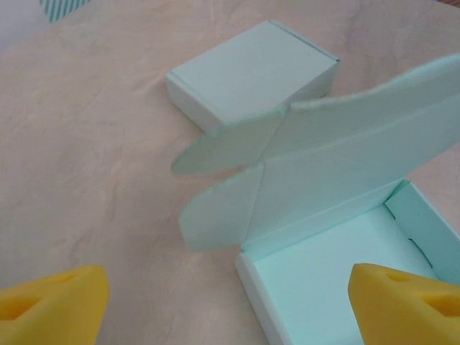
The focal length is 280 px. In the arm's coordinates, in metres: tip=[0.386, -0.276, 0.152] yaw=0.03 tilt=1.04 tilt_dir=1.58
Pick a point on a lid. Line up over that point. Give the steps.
Lid: pixel (345, 154)
Spot straight below the gripper: (223, 323)
Gap right in the picture: about 0.056 m
Gap up in the picture: about 0.057 m
Picture right, in the arm's axes = (cos(yaw), sin(yaw)) = (cos(0.03), sin(0.03)) = (1.000, 0.030)
Picture up, in the arm's axes = (-sin(yaw), cos(yaw)) = (-0.030, 1.000)
Move = gap right * picture right + gap up * picture up = 0.056 * (1.000, 0.030) + 0.057 * (-0.030, 1.000) = (0.054, 0.059) m
Goal = tip + move = (0.386, -0.276) + (0.054, 0.059) = (0.440, -0.217) m
Distance to move = sqrt(0.054^2 + 0.059^2) = 0.080 m
Lined up before moving (within 0.02 m)? 0.080 >= 0.02, so no
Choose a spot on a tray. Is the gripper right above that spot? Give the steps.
Tray: pixel (338, 269)
Spot straight below the gripper: (223, 323)
Gap right in the picture: about 0.092 m
Gap up in the picture: about 0.037 m
Picture right, in the arm's axes = (cos(yaw), sin(yaw)) = (cos(0.03), sin(0.03)) = (1.000, 0.030)
Picture up, in the arm's axes = (-sin(yaw), cos(yaw)) = (-0.030, 1.000)
Move = gap right * picture right + gap up * picture up = 0.092 * (1.000, 0.030) + 0.037 * (-0.030, 1.000) = (0.091, 0.040) m
Goal = tip + move = (0.386, -0.276) + (0.091, 0.040) = (0.477, -0.236) m
Distance to move = sqrt(0.091^2 + 0.040^2) = 0.099 m
Lined up (within 0.02 m)? 0.099 >= 0.02, so no
